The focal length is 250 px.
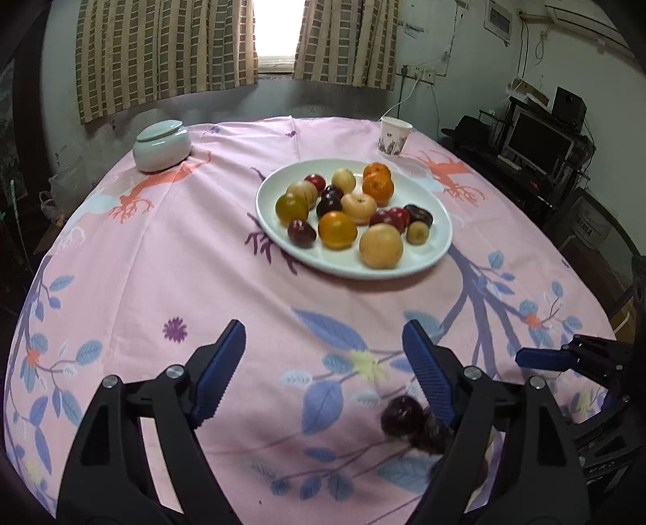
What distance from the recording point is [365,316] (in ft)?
0.741

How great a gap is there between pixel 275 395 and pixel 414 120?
4.683ft

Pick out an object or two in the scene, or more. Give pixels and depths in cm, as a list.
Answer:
- pink cloth (162, 263): 24.5 cm

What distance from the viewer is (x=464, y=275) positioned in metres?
0.274

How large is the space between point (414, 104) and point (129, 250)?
4.597 ft

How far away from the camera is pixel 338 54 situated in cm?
76.8

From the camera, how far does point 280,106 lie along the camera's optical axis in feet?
3.320

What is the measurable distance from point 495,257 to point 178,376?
38.3 cm

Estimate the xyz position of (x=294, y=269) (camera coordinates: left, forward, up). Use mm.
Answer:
(29, 252, -13)

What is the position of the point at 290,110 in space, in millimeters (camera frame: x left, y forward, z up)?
(157, 1034, 700)

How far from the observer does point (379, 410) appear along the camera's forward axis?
0.161 meters

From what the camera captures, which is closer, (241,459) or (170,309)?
(241,459)

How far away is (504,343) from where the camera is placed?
205 mm

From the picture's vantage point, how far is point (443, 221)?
0.308 metres

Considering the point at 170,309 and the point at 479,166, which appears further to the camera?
the point at 479,166

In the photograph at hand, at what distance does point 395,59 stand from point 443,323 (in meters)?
1.161

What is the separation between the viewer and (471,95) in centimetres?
107.0

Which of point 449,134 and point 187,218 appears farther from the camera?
point 449,134
